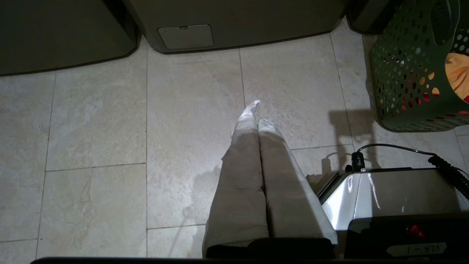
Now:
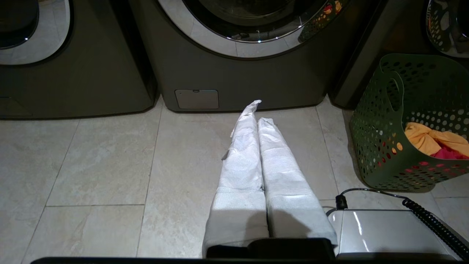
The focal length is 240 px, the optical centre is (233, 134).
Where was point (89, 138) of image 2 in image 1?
[71, 93]
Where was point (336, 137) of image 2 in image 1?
[353, 72]
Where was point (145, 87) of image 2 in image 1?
[120, 27]
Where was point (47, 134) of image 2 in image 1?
[24, 93]
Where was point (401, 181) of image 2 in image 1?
[426, 125]
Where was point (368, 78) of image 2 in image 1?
out of view
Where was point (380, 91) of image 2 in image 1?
[420, 15]
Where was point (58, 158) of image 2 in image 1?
[44, 120]
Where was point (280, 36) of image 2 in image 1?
out of view
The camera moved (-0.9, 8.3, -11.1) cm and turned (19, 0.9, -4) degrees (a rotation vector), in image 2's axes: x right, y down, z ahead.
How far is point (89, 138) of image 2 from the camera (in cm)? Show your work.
Same point in image 1: (71, 93)
Lens distortion: small
Without the rotation = (71, 93) rotated by (-19, -0.9, 4) degrees = (67, 162)
Parallax in y = 162 − 138 = 24 px
Pixels from centre = 162 − 134 = 28 px
Depth = (focal length × move down − pixels from centre × move ahead) / parallax = (240 × 8.3 − 28 × (-11.1)) / 24 = (1992 − (-310.8)) / 24 = 2302.8 / 24 = 96.0 cm
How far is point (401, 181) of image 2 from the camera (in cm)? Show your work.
Same point in image 1: (426, 125)
Lens distortion: small
Without the rotation = (426, 125) rotated by (-19, -0.9, 4) degrees = (427, 221)
Parallax in y = 221 − 181 = 40 px
Pixels from centre = 221 − 134 = 87 px
Depth = (focal length × move down − pixels from centre × move ahead) / parallax = (240 × 8.3 − 87 × (-11.1)) / 40 = (1992 − (-965.7)) / 40 = 2957.7 / 40 = 73.9 cm
